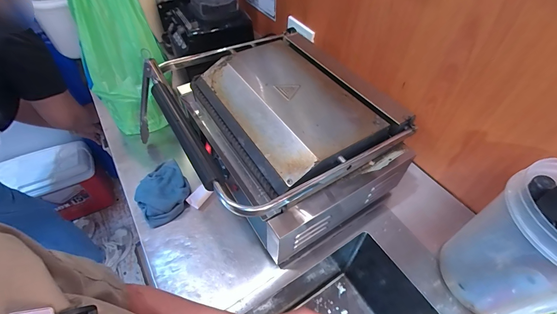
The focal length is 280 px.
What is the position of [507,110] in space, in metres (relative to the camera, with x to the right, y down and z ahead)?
(0.375, -0.076, 0.451)

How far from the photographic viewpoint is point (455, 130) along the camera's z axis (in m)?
0.542

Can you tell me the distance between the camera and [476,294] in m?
0.429

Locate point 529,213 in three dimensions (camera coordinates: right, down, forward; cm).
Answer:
(29.6, 6.7, 32.6)

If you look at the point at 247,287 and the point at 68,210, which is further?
the point at 68,210

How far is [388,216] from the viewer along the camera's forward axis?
563 mm

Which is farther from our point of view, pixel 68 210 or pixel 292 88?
pixel 68 210

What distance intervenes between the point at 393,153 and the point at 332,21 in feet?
1.304

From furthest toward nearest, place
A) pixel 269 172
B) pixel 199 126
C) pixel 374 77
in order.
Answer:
pixel 374 77 > pixel 199 126 > pixel 269 172

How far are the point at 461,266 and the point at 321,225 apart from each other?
231 millimetres

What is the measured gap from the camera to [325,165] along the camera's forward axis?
42.2cm

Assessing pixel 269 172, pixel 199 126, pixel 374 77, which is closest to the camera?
pixel 269 172

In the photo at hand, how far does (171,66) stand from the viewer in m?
0.570

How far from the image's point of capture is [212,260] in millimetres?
501

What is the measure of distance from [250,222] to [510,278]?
401mm

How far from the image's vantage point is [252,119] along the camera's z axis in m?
0.482

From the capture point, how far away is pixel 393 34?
0.577 m

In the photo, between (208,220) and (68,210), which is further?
(68,210)

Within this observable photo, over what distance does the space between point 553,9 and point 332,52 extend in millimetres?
451

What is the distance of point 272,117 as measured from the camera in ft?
1.524

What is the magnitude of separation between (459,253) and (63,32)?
1.158 meters

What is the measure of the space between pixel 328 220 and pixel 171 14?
0.719m

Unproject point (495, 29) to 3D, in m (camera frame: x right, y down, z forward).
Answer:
(0.332, -0.194, 0.421)
